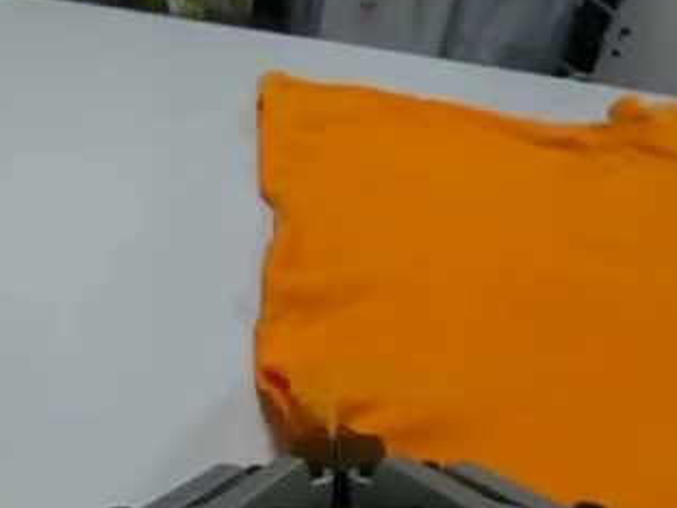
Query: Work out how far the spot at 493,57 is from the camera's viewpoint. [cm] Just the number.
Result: 215.0
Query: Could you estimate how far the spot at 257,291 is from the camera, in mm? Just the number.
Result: 358
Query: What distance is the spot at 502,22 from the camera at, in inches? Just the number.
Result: 82.8
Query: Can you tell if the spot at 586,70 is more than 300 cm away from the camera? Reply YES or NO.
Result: NO
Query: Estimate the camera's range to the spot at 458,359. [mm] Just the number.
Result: 340
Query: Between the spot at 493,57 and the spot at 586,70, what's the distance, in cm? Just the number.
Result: 31.5
